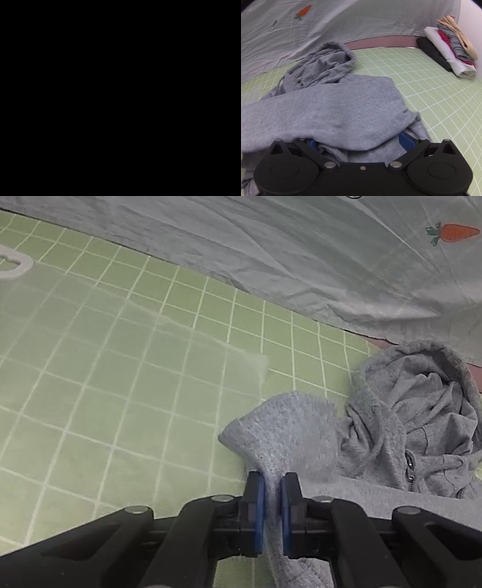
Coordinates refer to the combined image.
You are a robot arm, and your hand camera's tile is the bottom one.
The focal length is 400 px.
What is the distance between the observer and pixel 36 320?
32.3 cm

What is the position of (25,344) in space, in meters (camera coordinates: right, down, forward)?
(-0.187, -0.040, 0.302)

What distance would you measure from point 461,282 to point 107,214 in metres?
0.473

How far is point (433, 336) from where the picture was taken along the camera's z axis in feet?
1.741

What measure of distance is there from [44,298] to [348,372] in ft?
1.146

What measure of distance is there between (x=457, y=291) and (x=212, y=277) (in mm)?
333

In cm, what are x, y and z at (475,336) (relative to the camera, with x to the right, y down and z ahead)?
(36.7, -8.8, 53.4)

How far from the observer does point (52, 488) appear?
23.9 centimetres

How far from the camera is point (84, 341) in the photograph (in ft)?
1.085

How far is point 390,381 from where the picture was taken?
45.7 cm

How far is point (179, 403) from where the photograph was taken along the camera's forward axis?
0.329 m

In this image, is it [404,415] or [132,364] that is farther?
[404,415]

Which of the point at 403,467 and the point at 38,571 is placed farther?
the point at 403,467

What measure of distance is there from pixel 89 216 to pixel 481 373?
638mm

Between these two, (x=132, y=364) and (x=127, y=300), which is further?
(x=127, y=300)

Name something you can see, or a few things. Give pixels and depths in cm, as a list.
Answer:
- green gridded mat (74, 374): 30.5 cm

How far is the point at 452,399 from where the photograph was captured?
1.503 ft

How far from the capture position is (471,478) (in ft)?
1.288
